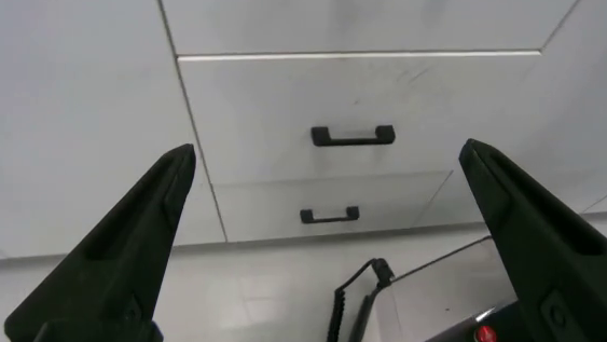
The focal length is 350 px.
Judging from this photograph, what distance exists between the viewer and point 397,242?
0.817 m

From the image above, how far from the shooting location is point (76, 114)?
14.26 inches

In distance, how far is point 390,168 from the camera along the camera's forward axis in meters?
0.521

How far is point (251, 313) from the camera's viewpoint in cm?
71.7

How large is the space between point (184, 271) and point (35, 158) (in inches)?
16.42

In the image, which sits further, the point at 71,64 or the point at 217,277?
the point at 217,277

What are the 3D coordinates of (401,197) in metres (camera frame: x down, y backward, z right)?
(0.046, -0.602, 0.168)

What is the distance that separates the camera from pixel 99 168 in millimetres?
438

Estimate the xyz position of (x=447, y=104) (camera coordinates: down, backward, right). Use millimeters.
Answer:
(-80, -421, 173)

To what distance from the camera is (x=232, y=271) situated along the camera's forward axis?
2.480 feet

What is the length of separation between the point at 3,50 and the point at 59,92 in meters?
0.052

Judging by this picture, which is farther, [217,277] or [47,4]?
[217,277]

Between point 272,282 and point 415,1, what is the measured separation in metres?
0.611

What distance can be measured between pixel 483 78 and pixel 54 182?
545mm

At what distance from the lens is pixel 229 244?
78.6 centimetres

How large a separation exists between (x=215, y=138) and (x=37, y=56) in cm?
18.0

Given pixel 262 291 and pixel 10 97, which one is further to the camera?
pixel 262 291

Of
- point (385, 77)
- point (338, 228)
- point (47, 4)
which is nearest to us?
point (47, 4)

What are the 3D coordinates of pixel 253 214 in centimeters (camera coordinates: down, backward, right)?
(7.3, -59.2, -8.4)

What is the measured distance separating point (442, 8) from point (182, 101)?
0.264 m

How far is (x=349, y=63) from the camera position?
351 mm

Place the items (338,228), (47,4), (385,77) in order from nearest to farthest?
(47,4), (385,77), (338,228)

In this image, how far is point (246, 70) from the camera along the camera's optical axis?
0.342 meters
